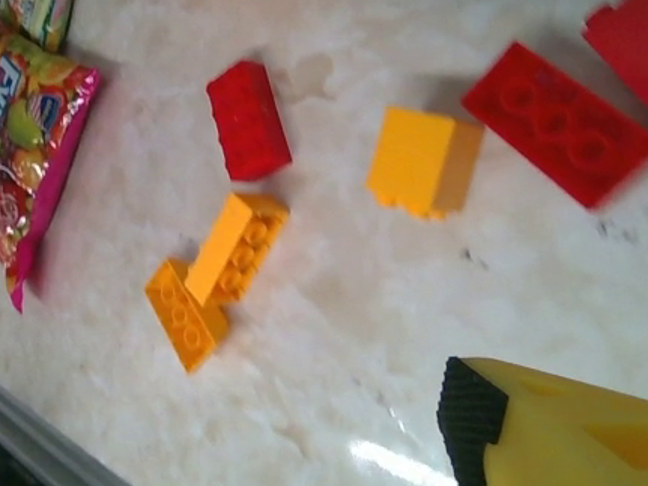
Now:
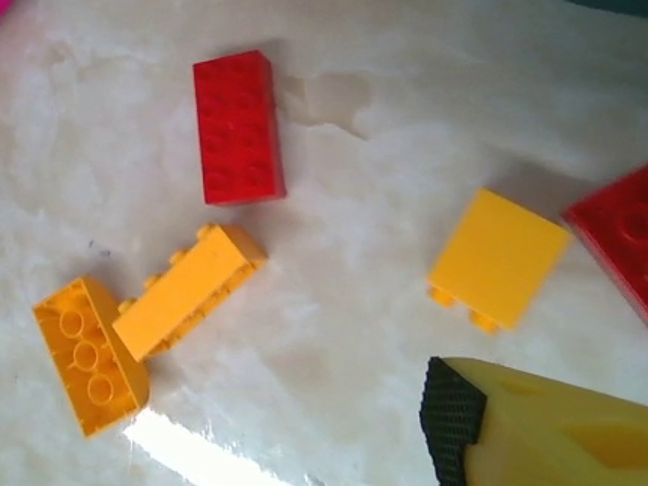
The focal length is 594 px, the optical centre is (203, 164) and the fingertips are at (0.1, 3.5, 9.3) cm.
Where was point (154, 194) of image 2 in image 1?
[211, 189]
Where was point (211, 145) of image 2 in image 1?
[225, 137]
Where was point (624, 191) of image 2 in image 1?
[496, 75]
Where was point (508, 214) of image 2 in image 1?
[408, 120]
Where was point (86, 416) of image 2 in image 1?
[186, 360]
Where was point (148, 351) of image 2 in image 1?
[208, 296]
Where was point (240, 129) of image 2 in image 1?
[242, 119]
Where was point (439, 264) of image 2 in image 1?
[372, 173]
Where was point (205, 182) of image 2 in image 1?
[227, 166]
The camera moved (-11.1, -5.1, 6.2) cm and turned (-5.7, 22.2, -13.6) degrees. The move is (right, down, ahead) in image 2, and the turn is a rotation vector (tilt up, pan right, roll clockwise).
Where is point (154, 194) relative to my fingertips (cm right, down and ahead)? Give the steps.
Same point in image 1: (211, 189)
Lens distortion: small
Without the rotation = (211, 189) rotated by (5.7, -22.2, 13.6) degrees = (-27, 102)
Shift in x = -27 - 154 = -181 px
Pixels from centre = -27 - 203 = -230 px
Depth = (focal length · move right - pixels from centre · move ahead) / shift = (594 · (-11.1) - (-230) · 6.2) / (-181) = (-6593.4 - (-1426)) / (-181) = -5167.4 / (-181) = 28.5 cm
Right of the camera = (x - centre x) · depth / focal length = (154 - 203) · 28.5 / 594 = -2.4 cm
Down from the camera = (y - centre y) · depth / focal length = (194 - 164) · 28.5 / 594 = 1.4 cm
Offset = (right, down, depth) - fingertips = (-2.4, 1.4, 28.5) - (0.1, 3.5, 9.3) = (-2.5, -2.1, 19.2) cm
Is that point where the fingertips would close? no
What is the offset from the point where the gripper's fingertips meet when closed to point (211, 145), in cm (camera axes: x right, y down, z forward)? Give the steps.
Same point in image 1: (225, 137)
Lens distortion: small
Without the rotation = (225, 137) rotated by (5.7, -22.2, 13.6) degrees = (1, 51)
Shift in x = 1 - 211 = -210 px
Pixels from centre = 1 - 203 = -202 px
Depth = (focal length · move right - pixels from centre · move ahead) / shift = (594 · (-11.1) - (-202) · 6.2) / (-210) = (-6593.4 - (-1252.4)) / (-210) = -5341 / (-210) = 25.4 cm
Right of the camera = (x - centre x) · depth / focal length = (211 - 203) · 25.4 / 594 = 0.3 cm
Down from the camera = (y - centre y) · depth / focal length = (145 - 164) · 25.4 / 594 = -0.8 cm
Offset = (right, down, depth) - fingertips = (0.3, -0.8, 25.4) - (0.1, 3.5, 9.3) = (0.2, -4.3, 16.1) cm
Is that point where the fingertips would close? no
